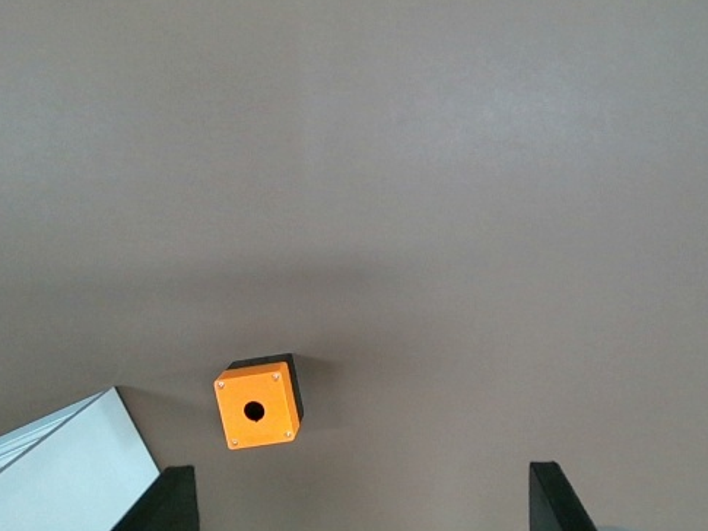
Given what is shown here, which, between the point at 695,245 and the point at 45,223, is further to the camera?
the point at 45,223

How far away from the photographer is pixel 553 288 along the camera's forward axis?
2.009ft

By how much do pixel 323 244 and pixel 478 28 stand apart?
0.921 ft

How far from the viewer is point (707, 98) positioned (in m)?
0.565

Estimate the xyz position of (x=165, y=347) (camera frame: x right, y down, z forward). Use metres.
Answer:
(-0.214, 0.094, 0.665)

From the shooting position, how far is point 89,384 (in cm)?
68.0

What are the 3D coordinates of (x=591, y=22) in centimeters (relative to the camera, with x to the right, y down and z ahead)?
(24.7, -25.2, 56.5)

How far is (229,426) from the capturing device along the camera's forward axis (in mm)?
606

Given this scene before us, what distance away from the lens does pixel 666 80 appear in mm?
566

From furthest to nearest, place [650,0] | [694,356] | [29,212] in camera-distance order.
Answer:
[29,212] → [694,356] → [650,0]

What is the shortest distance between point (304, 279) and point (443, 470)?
0.913 ft

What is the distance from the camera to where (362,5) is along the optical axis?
0.584 m

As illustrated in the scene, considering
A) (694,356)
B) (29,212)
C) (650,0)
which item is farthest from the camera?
(29,212)

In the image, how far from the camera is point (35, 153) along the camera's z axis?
25.28 inches

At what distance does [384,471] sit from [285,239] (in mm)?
297

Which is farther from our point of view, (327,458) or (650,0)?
(327,458)

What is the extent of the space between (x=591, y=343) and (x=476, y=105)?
294mm

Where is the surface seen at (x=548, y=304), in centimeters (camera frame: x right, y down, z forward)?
(21.7, 4.3, 61.6)

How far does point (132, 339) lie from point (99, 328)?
3.8 centimetres

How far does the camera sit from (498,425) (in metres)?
0.644

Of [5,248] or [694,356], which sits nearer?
[694,356]

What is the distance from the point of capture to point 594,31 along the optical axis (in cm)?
56.6

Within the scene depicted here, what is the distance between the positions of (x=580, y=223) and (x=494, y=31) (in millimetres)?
224
